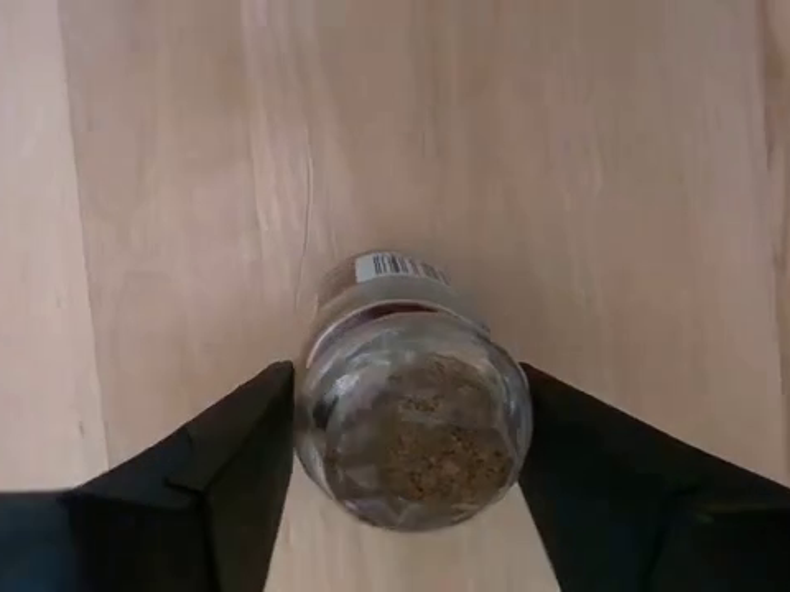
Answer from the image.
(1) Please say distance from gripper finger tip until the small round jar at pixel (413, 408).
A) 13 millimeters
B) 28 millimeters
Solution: B
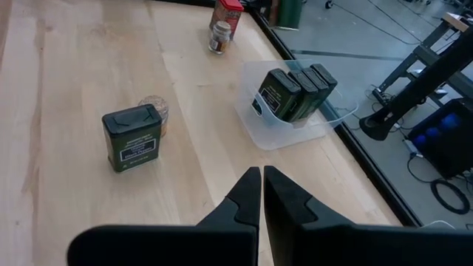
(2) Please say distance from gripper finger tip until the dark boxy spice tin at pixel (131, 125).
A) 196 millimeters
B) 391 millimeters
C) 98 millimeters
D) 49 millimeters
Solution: A
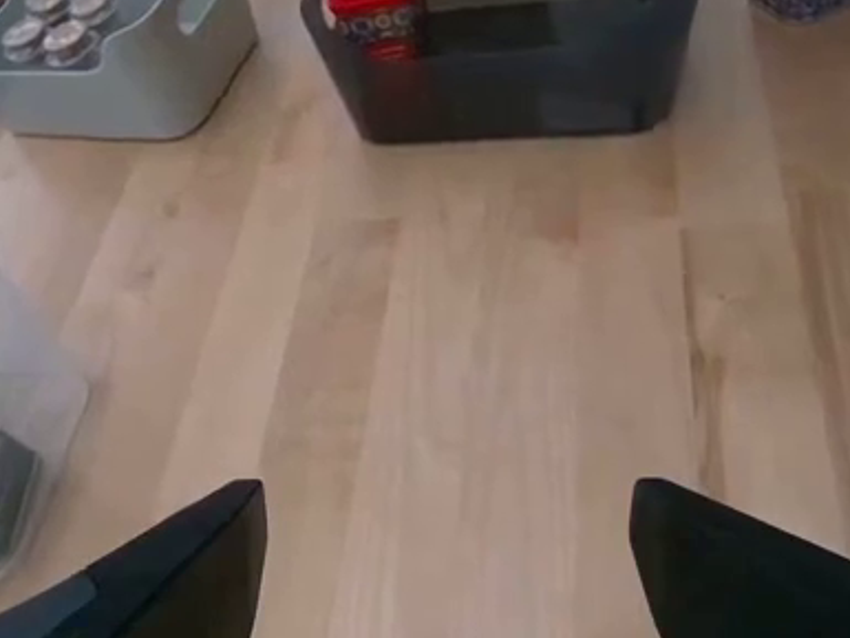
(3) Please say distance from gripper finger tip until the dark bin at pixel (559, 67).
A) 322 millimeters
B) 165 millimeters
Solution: A
